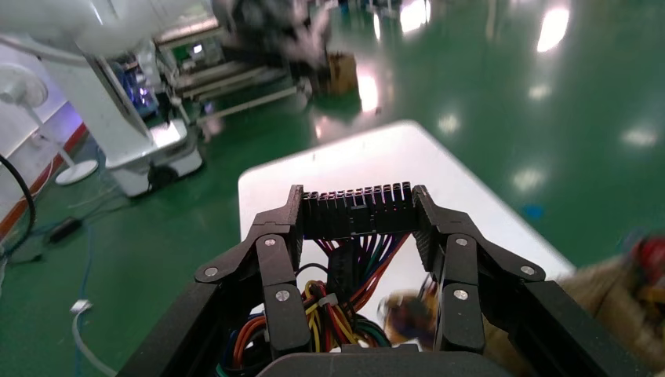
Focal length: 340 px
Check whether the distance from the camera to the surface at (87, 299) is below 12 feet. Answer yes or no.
yes

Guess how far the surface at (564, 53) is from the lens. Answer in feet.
roughly 9.2 feet

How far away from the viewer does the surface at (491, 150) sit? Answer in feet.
roughly 6.8 feet

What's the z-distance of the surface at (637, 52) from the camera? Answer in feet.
roughly 8.5 feet

